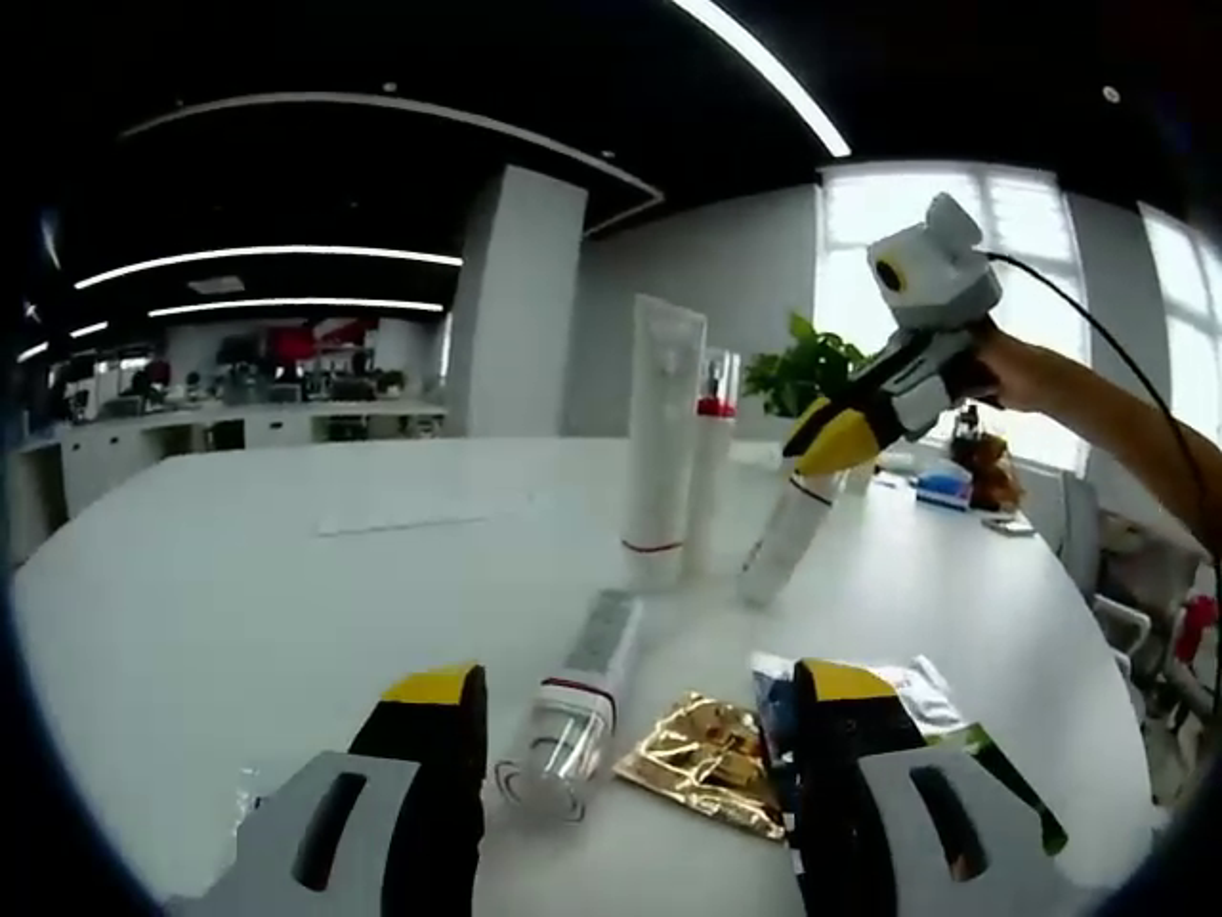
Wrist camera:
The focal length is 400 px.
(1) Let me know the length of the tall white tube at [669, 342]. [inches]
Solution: Around 7.0 inches
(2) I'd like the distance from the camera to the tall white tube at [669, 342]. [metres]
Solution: Around 0.227 metres
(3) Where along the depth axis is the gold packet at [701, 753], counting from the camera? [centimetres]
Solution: Around 12.3 centimetres
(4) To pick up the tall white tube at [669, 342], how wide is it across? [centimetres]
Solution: Around 4.0 centimetres
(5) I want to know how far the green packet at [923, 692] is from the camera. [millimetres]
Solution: Around 145 millimetres
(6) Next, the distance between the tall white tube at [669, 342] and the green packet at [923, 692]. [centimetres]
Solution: Around 24.2 centimetres
